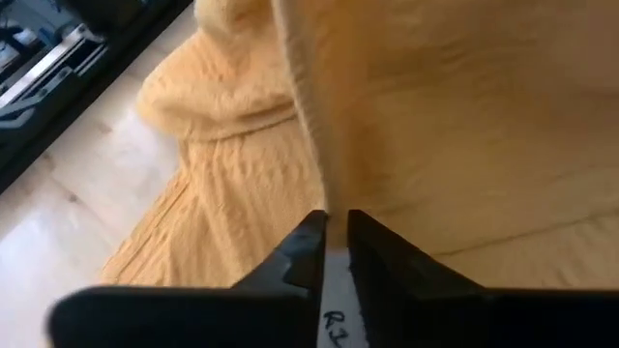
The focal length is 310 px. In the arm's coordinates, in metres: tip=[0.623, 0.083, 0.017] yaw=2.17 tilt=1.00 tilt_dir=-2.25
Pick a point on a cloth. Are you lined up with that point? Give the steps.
Cloth: at (465, 187)
Where the gripper would land, going straight down: (353, 242)
Gap right in the image ≈ 0.045 m
Gap up in the image ≈ 0.016 m
Image right, in the arm's axes = (cos(yaw), sin(yaw)) = (cos(2.17), sin(2.17)) = (-0.564, 0.826)
Image up, in the arm's axes = (-sin(yaw), cos(yaw)) = (-0.826, -0.564)
Move = gap right × image right + gap up × image up = 0.045 × (-0.564, 0.826) + 0.016 × (-0.826, -0.564) = (-0.039, 0.028) m
New position = tip + move = (0.623, 0.083) + (-0.039, 0.028) = (0.584, 0.111) m
Length of the move = √((-0.039)² + 0.028²) = 0.048 m
Lined up (within 0.02 m)? 0.048 ≥ 0.02, so no
